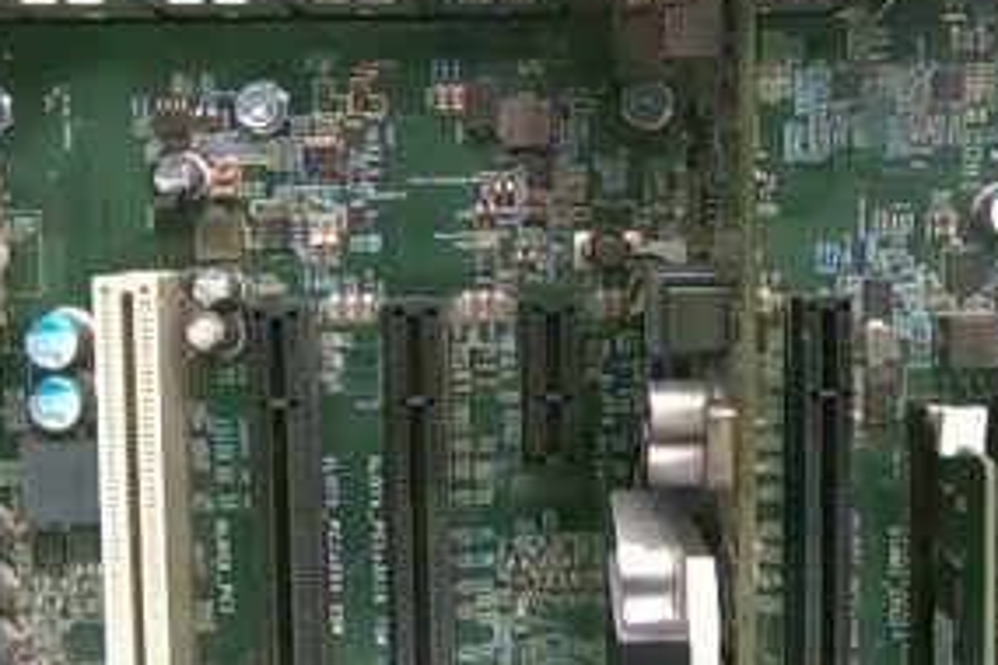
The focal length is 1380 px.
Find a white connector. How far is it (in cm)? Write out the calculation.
Location: (131, 302)
Edge pixels: (101, 564), (189, 561)
Apparent span = sqrt((189 - 101)**2 + (564 - 561)**2) = 88 px
Real span ~ 1.2 cm
Depth = focal length * real span / apparent span = 1380 * 1.2 / 88 = 18.8 cm
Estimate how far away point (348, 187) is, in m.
0.21
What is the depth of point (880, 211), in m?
0.21
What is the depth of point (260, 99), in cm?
20.9
